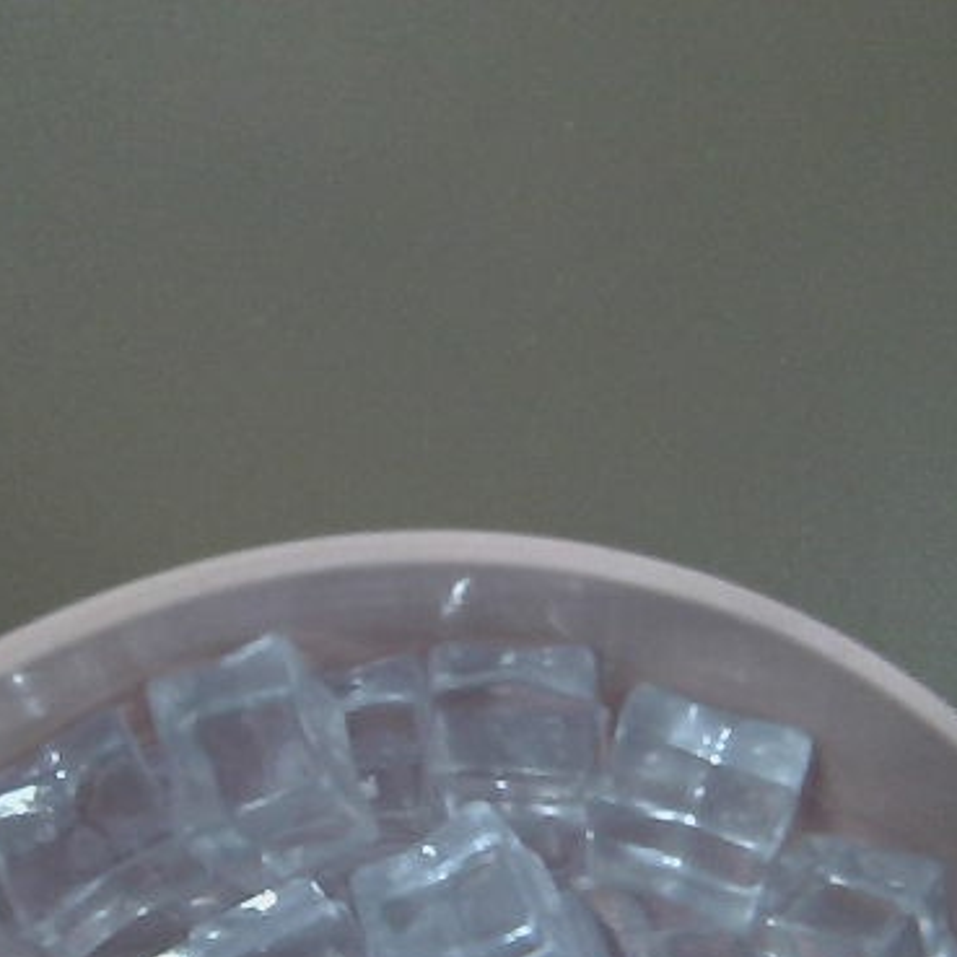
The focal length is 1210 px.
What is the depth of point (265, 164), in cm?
22.6
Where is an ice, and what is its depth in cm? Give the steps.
Location: (268, 794)
Endpoints: (227, 656), (291, 875)
Apparent span = √((291 - 227)² + (875 - 656)²) = 228 px
Real span ≈ 3.0 cm
Depth = focal length × real span / apparent span = 1210 × 3.0 / 228 = 15.9 cm
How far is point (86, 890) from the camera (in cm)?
15.4
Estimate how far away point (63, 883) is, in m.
0.153
